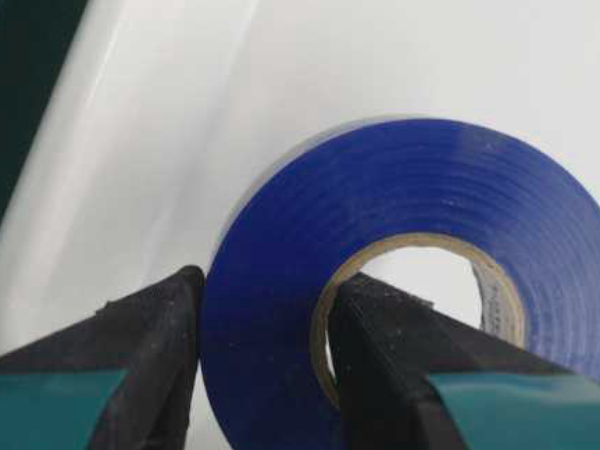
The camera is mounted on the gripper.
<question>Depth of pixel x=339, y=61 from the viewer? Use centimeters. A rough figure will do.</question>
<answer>21 centimeters.</answer>
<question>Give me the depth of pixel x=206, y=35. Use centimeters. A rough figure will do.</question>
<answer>21 centimeters.</answer>
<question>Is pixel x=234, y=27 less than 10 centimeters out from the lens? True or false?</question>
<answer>False.</answer>
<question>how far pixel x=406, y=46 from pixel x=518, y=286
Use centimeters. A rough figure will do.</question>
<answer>8 centimeters.</answer>
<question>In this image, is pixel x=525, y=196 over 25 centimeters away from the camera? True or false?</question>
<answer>False.</answer>
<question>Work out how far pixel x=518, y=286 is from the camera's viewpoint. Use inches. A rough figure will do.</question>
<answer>6 inches.</answer>
